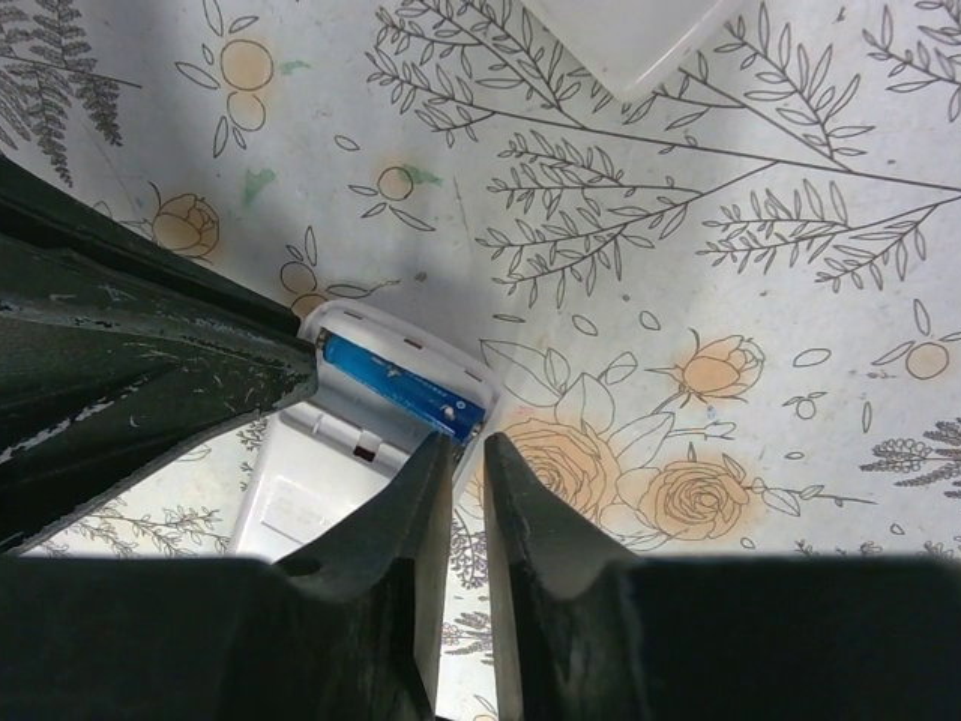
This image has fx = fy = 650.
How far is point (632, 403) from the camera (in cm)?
16.8
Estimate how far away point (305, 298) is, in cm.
17.0
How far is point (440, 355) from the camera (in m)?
0.160
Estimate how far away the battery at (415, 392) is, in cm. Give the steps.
Physical size ≈ 4.2 cm
Edges: (325, 338), (474, 428)
Size in pixels = √((474 − 325)² + (428 − 338)²) = 174 px
Depth = focal length × physical size ÷ size in pixels = 650 × 4.2 ÷ 174 = 15.7 cm
